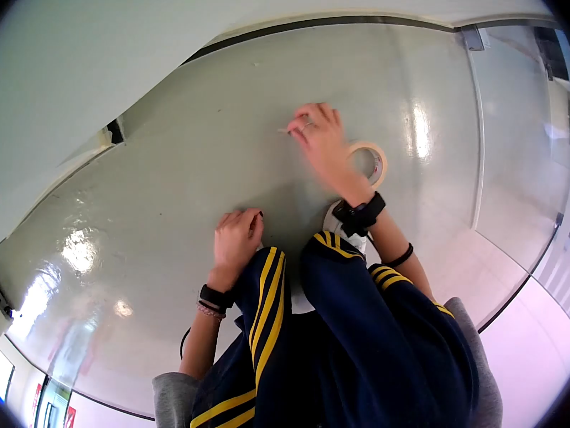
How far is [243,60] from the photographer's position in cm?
29.3

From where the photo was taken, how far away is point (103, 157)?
307mm

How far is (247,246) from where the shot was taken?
0.357 m

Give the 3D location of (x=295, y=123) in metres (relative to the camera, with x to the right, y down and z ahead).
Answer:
(0.017, -0.140, 0.321)

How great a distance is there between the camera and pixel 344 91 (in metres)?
0.346

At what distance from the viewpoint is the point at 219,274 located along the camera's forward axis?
1.121ft

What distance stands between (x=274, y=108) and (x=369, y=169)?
8.65 inches

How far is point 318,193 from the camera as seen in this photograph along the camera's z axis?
1.357ft

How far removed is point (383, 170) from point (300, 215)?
0.187 metres

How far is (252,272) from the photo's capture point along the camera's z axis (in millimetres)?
336

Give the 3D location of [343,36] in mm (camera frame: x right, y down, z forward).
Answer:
(112, -329, 298)

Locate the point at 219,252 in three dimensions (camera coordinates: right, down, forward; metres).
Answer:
(-0.110, 0.065, 0.355)

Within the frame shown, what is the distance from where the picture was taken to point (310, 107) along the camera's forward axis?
295 millimetres

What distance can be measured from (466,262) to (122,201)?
1.059 metres

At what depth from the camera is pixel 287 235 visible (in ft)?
1.448

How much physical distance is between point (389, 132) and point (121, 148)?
532 mm
